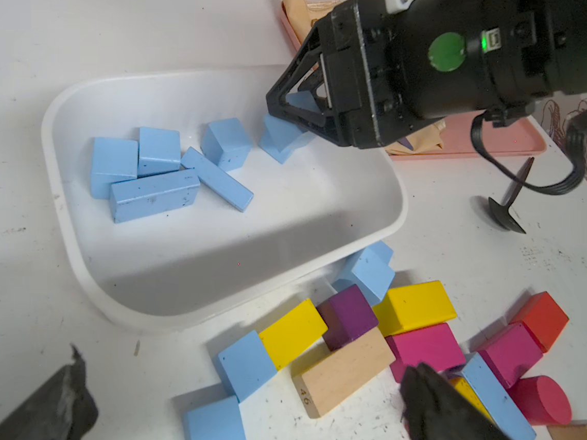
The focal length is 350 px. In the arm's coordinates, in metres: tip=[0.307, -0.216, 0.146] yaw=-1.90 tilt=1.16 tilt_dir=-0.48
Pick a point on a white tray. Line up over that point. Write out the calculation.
White tray: at (65, 224)
Going straight down, the gripper lands at: (161, 426)
Error right in the picture ≈ -0.069 m
Error up in the picture ≈ 0.073 m
Picture right, in the arm's axes = (cos(yaw), sin(yaw)) = (cos(-1.90), sin(-1.90)) = (-0.323, -0.946)
Picture up, in the arm's axes = (-sin(yaw), cos(yaw)) = (0.946, -0.323)
Move = error right × picture right + error up × picture up = -0.069 × (-0.323, -0.946) + 0.073 × (0.946, -0.323) = (0.091, 0.042) m
Target = tip + move = (0.307, -0.216) + (0.091, 0.042) = (0.398, -0.174) m
Length of the move = √(0.091² + 0.042²) = 0.100 m
Lined up to begin with (within 0.02 m)? 0.100 ≥ 0.02, so no
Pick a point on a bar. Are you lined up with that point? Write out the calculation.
Bar: at (496, 400)
Going straight down, the gripper lands at: (161, 426)
Error right in the picture ≈ 0.241 m
Error up in the picture ≈ 0.020 m
Picture right, in the arm's axes = (cos(yaw), sin(yaw)) = (cos(-1.90), sin(-1.90)) = (-0.323, -0.946)
Picture up, in the arm's axes = (-sin(yaw), cos(yaw)) = (0.946, -0.323)
Move = error right × picture right + error up × picture up = 0.241 × (-0.323, -0.946) + 0.020 × (0.946, -0.323) = (-0.059, -0.234) m
Target = tip + move = (0.307, -0.216) + (-0.059, -0.234) = (0.248, -0.450) m
Length of the move = √((-0.059)² + (-0.234)²) = 0.241 m
Lined up (within 0.02 m)? 0.241 ≥ 0.02, so no
